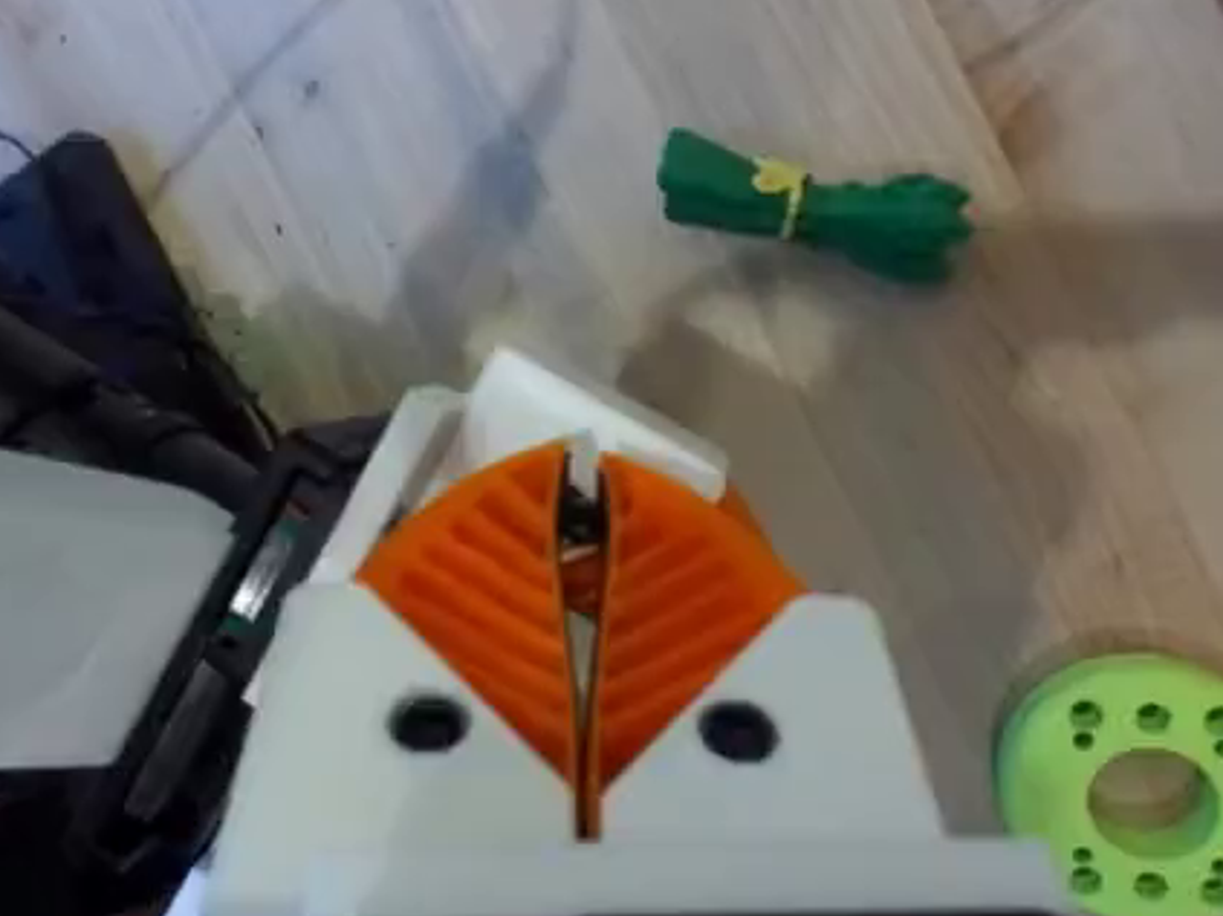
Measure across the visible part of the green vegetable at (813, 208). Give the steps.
Actual span ≈ 9.3 cm
Opposite edges: (658, 180), (967, 237)
Apparent span = sqrt((967 - 658)^2 + (237 - 180)^2) = 314 px
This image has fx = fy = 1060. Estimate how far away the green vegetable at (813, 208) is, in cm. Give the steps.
Depth = focal length * actual span / apparent span = 1060 * 9.3 / 314 = 31.4 cm
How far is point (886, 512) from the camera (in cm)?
34.3
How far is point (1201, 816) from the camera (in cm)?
32.1
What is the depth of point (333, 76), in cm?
38.0
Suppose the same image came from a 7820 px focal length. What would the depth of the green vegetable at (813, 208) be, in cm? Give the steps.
Depth = focal length * actual span / apparent span = 7820 * 9.3 / 314 = 231.6 cm
